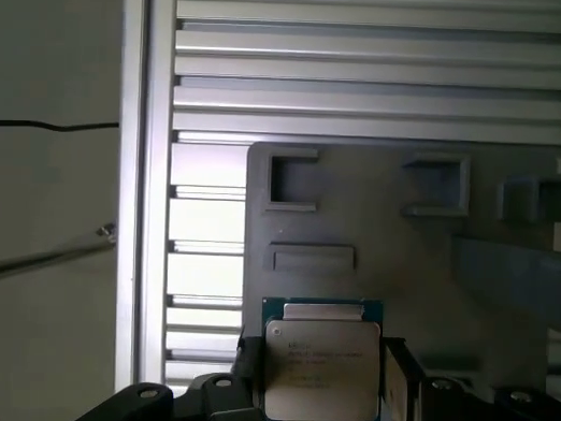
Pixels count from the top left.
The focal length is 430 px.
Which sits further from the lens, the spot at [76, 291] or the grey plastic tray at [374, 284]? The spot at [76, 291]
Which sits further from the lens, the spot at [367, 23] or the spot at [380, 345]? The spot at [367, 23]
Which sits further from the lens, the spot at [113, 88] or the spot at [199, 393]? The spot at [113, 88]
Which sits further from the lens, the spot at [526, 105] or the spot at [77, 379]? The spot at [77, 379]
